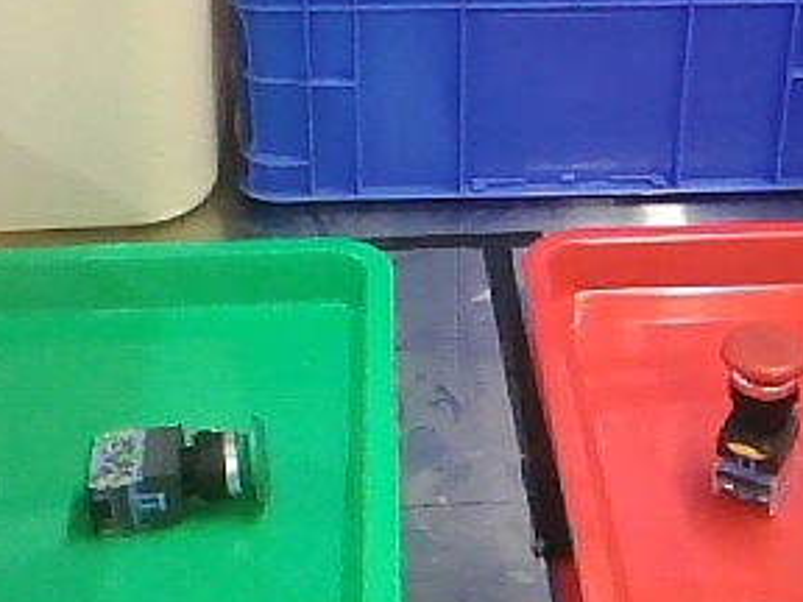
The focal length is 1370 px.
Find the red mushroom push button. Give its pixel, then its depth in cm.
(765, 363), 59.6 cm
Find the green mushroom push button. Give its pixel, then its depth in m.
(135, 475), 0.606 m
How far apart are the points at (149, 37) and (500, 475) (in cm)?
31.8
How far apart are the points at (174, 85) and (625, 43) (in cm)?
27.1
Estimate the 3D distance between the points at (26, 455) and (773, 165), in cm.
47.5
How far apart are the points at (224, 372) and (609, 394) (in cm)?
20.0
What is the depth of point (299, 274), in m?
0.767
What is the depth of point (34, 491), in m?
0.640
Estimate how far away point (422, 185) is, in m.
0.870
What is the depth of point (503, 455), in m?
0.660
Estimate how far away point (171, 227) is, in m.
0.844
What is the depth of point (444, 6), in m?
0.822
